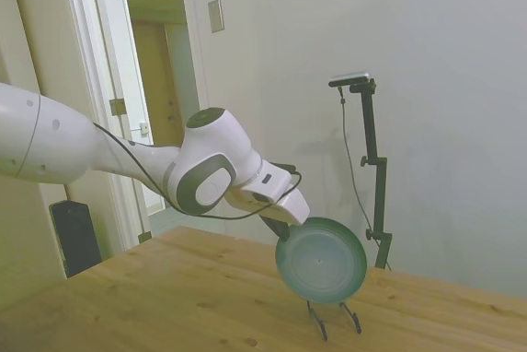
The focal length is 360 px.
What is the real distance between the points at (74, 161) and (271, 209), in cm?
36.7
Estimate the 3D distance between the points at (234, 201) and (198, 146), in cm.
22.0
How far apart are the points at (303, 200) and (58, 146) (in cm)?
41.0
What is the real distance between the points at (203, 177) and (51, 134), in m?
0.22
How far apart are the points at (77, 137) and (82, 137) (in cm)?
0.7
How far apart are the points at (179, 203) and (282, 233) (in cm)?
28.0
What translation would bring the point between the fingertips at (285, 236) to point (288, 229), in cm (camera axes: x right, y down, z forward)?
0.4, -1.6, -1.6
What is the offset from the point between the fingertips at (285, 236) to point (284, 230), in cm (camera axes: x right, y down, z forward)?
-0.6, -1.6, -2.8
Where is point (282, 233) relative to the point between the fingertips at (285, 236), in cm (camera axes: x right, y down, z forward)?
-1.0, -1.0, -3.1
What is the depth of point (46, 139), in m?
0.42
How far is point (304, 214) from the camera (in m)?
0.66
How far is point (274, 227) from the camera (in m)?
0.77
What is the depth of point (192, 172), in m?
0.57
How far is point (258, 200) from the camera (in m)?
0.65
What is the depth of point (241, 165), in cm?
62.1
